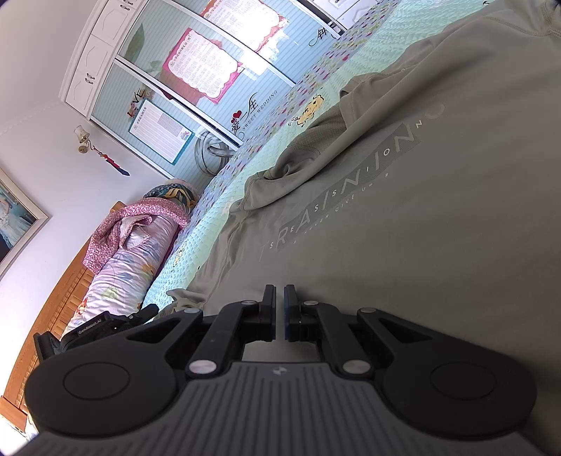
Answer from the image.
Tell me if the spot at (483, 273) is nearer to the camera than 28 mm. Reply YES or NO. NO
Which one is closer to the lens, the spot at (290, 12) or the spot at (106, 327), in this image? the spot at (106, 327)
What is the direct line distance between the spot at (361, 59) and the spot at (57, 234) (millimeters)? about 1997 mm
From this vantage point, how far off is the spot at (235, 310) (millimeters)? about 93 mm
